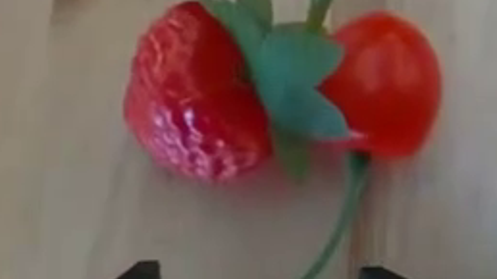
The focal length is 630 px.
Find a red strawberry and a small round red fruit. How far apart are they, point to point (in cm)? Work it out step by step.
Red strawberry: pixel (195, 118), depth ≈ 10.3 cm
Small round red fruit: pixel (380, 83), depth ≈ 10.0 cm
Offset in the image plane ≈ 3.0 cm
Depth offset = 10.3 - 10.0 = 0.3 cm
Total distance = √(offset in the image plane² + depth offset²) = √(3.0² + 0.3²) = 3.0 cm
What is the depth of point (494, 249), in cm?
10.9
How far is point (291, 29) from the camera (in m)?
0.098
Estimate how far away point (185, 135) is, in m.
0.105
